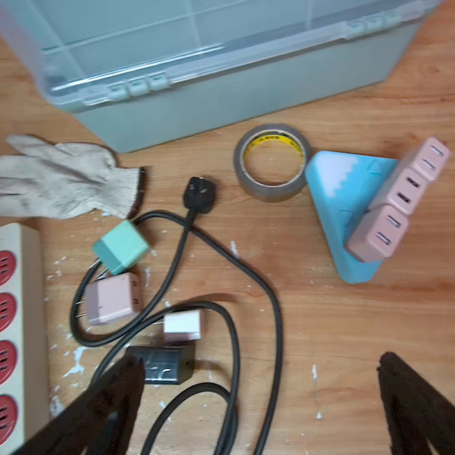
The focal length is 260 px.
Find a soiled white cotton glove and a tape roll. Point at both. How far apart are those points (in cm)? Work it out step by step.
Soiled white cotton glove: at (60, 181), depth ≈ 31.4 cm
Tape roll: at (272, 131), depth ≈ 33.5 cm
Difference across the image ≈ 27.0 cm
Depth difference = 33.5 − 31.4 = 2.1 cm
Total distance = √(difference across the image² + depth difference²) = √(27.0² + 2.1²) = 27.1 cm
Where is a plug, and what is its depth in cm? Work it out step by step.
Position in the image: (199, 196)
Opposite edges: (195, 211), (203, 178)
Apparent size = √((203 − 195)² + (211 − 178)²) = 34 px
Real size ≈ 3.9 cm
Distance from the camera = focal length × real size ÷ apparent size = 260 × 3.9 ÷ 34 = 29.8 cm
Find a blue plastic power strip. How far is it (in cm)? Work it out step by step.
Position in the image: (345, 177)
Opposite edges: (335, 266), (353, 154)
Apparent size = √((353 − 335)² + (266 − 154)²) = 113 px
Real size ≈ 11.6 cm
Distance from the camera = focal length × real size ÷ apparent size = 260 × 11.6 ÷ 113 = 26.7 cm
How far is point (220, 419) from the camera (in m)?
0.241
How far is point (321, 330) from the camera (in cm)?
26.4
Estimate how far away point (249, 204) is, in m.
0.318
